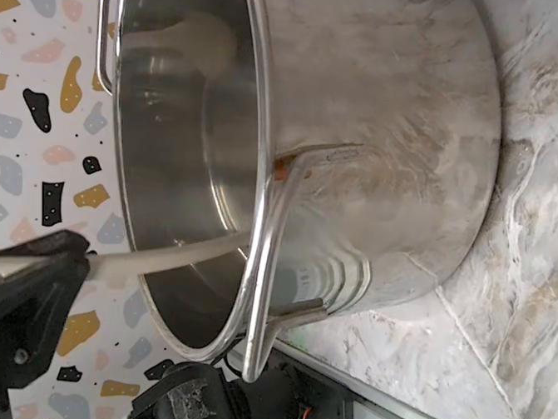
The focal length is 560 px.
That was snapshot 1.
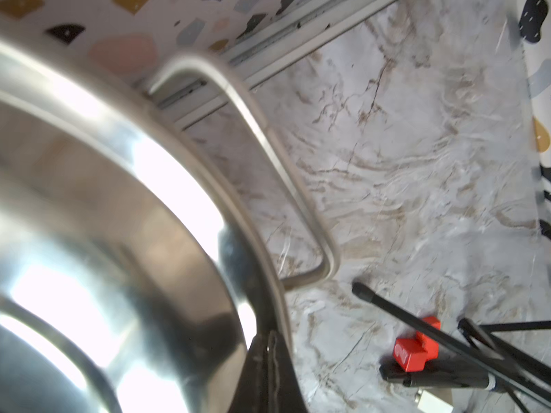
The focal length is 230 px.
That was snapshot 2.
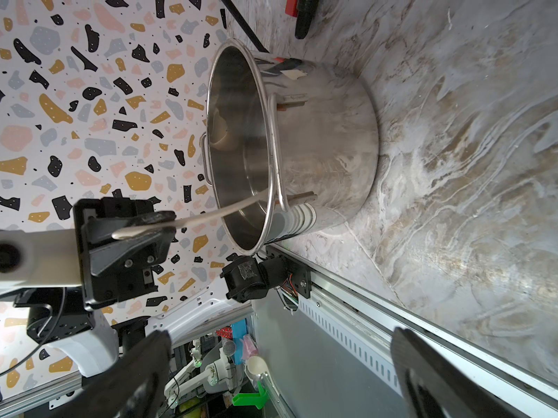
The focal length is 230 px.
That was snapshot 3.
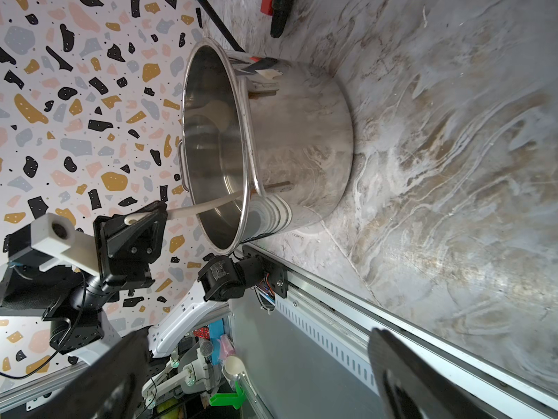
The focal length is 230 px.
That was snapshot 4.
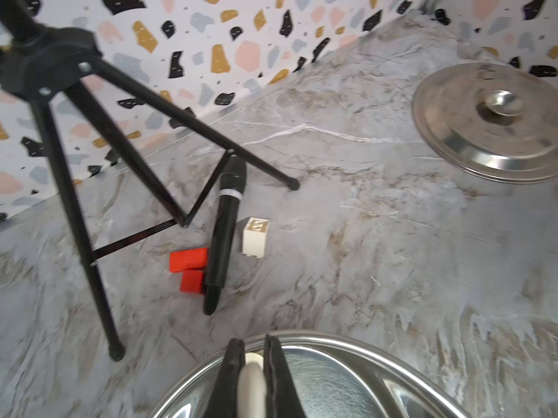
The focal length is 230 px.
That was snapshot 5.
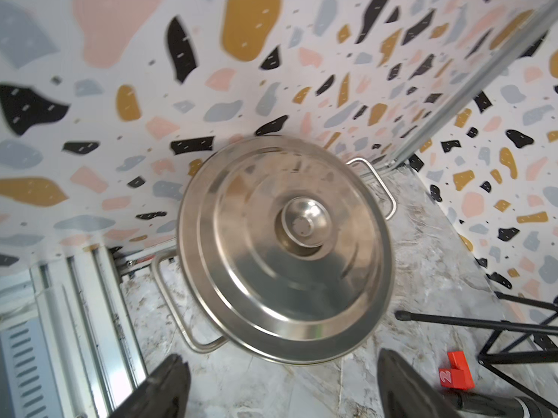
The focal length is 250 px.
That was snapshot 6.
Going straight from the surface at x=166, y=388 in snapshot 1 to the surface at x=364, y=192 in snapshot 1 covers 0.303 m.
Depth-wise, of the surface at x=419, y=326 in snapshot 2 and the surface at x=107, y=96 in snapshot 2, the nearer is the surface at x=107, y=96 in snapshot 2.
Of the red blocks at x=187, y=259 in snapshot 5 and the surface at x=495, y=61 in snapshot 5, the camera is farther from the surface at x=495, y=61 in snapshot 5.
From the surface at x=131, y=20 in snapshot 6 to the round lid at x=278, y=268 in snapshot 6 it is 0.222 m.
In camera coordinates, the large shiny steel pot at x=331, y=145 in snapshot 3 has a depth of 0.269 m.
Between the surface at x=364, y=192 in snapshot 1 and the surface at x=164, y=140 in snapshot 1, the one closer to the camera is the surface at x=364, y=192 in snapshot 1.
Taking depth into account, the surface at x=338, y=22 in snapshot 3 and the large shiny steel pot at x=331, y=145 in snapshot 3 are 0.200 m apart.
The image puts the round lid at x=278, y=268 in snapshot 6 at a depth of 0.259 m.
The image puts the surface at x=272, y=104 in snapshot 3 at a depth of 0.223 m.
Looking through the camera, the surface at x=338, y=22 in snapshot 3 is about 0.338 m away.
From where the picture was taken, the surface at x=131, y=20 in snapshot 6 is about 0.186 m away.
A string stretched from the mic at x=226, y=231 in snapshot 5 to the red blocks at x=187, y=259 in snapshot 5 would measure 0.071 m.
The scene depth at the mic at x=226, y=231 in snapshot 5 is 0.345 m.
